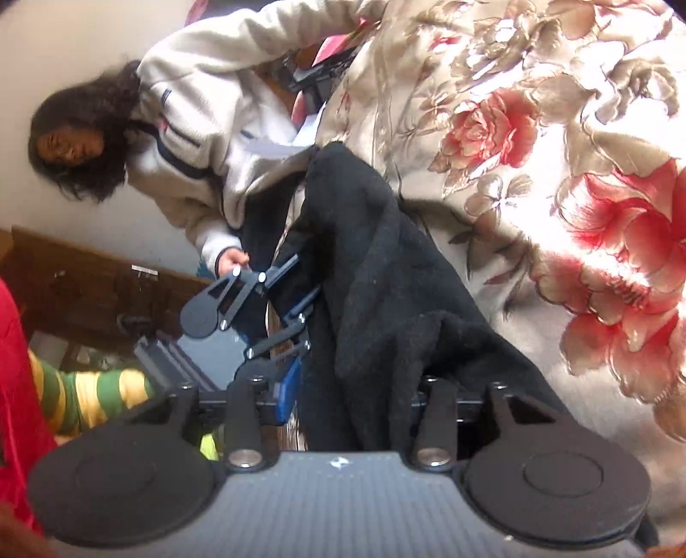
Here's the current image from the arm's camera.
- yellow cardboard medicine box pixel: not visible
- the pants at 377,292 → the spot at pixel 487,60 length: 20.9 centimeters
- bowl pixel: bowl not found
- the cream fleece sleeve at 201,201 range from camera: 70.4 centimeters
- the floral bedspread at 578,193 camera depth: 11.9 centimeters
